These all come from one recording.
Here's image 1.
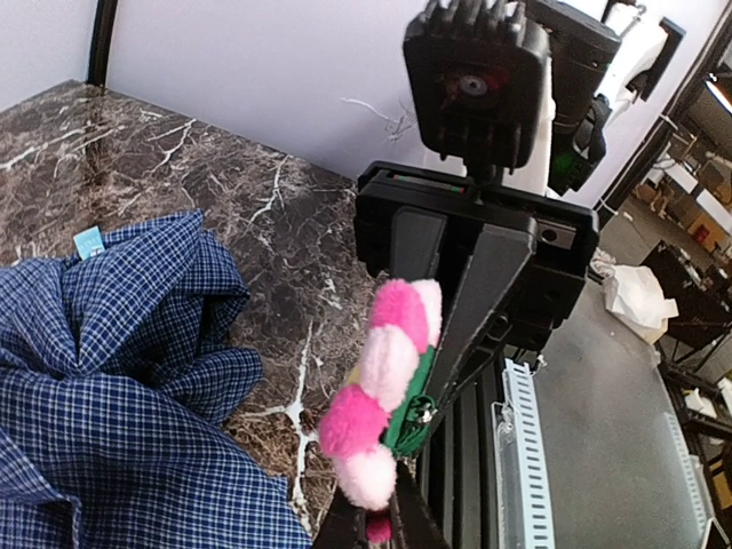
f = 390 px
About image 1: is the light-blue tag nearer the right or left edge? left
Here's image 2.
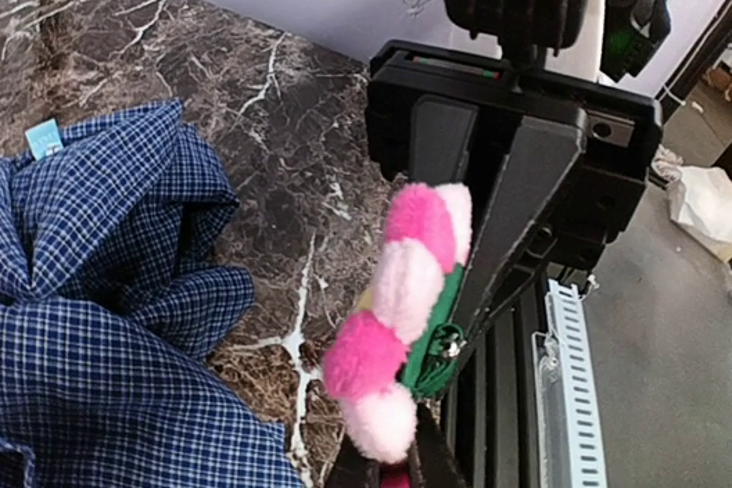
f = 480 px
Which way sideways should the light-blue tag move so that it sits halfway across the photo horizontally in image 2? right
